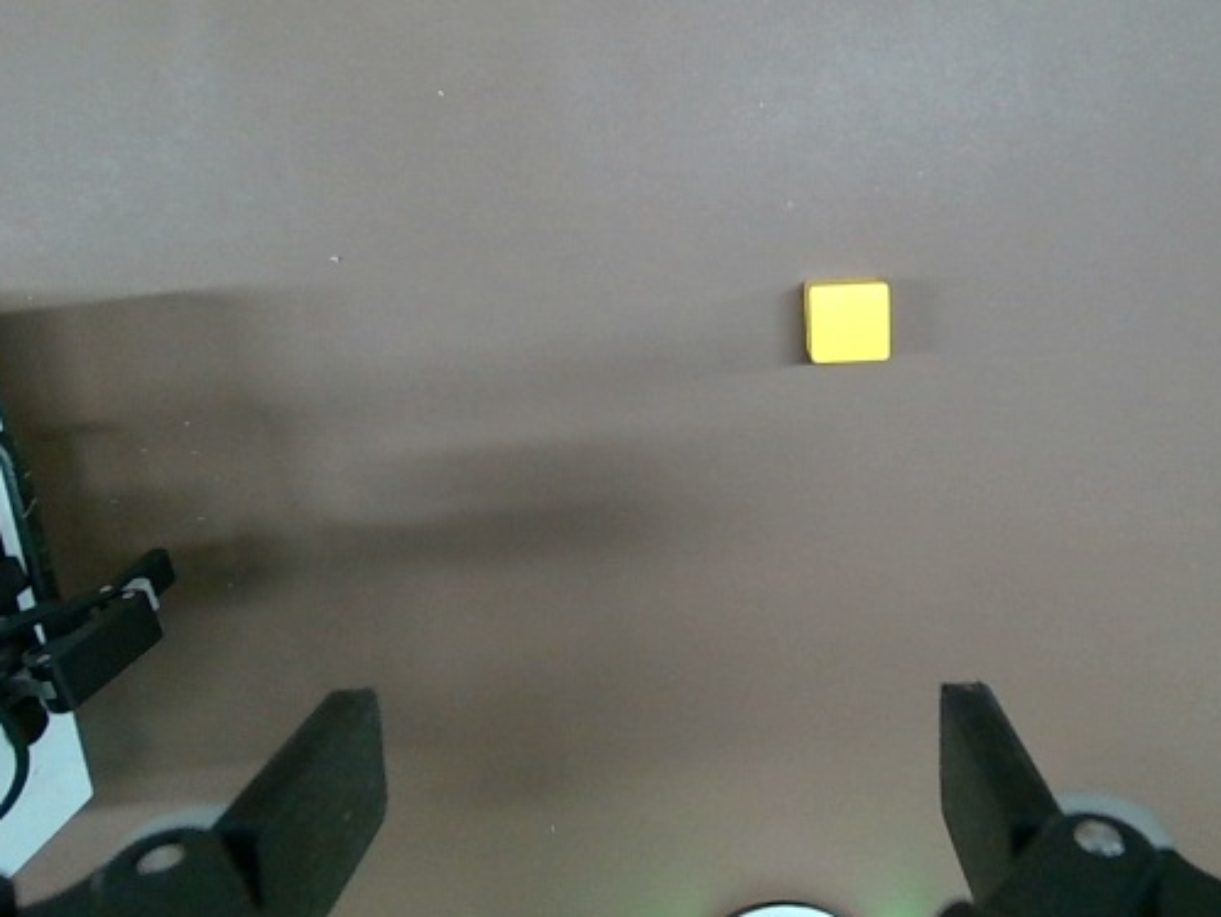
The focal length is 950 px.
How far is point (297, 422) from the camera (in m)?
0.67
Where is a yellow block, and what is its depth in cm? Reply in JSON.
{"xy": [847, 310], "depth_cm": 60.7}
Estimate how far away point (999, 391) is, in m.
0.66
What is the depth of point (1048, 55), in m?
0.62
